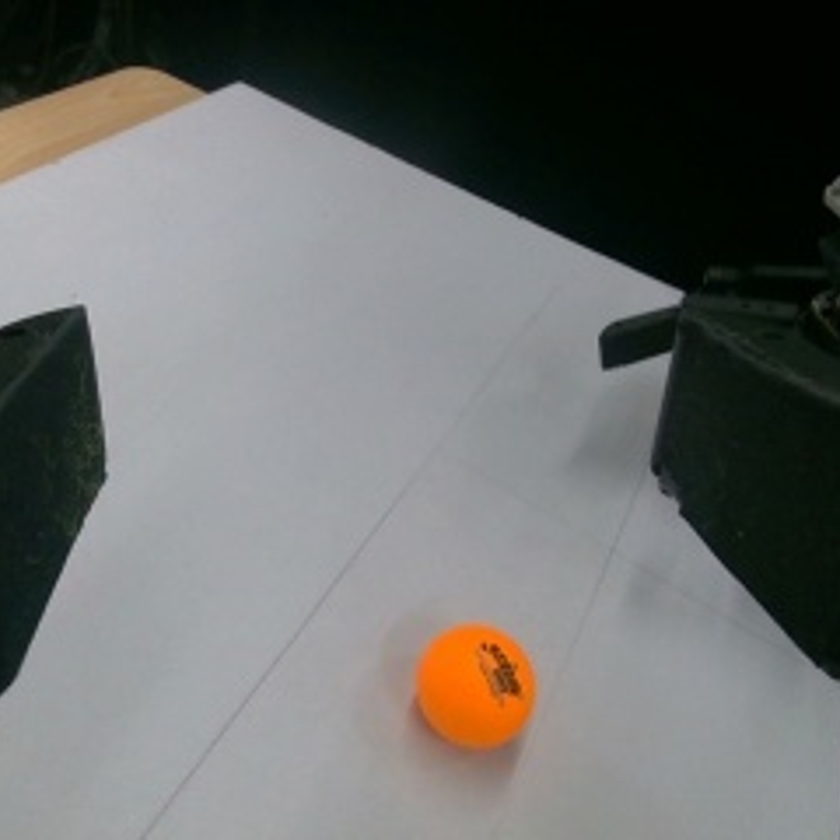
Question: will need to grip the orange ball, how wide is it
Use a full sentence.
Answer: The estimated width of the orange ball is 3.9 cm.

